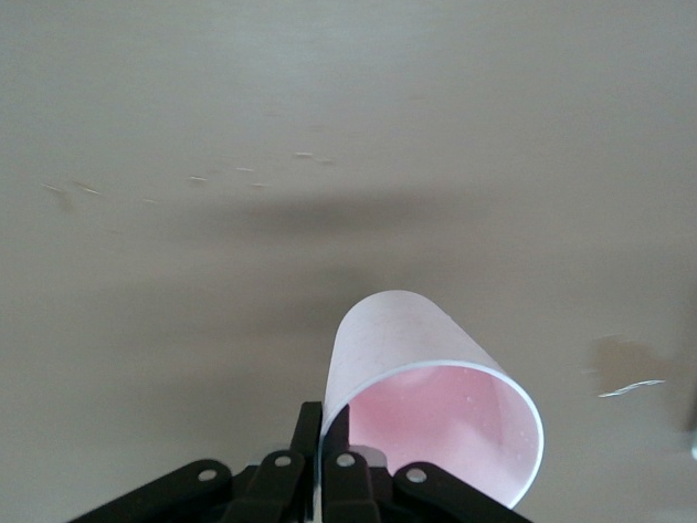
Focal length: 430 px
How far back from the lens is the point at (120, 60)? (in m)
Roughly 0.305 m.

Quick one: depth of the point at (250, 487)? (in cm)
10.4 cm or so.

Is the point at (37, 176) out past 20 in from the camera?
no

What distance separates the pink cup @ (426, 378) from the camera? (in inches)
Approximately 8.8 in.

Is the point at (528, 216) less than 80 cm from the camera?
yes

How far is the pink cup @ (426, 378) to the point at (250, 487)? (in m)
Around 0.136 m, point to point.

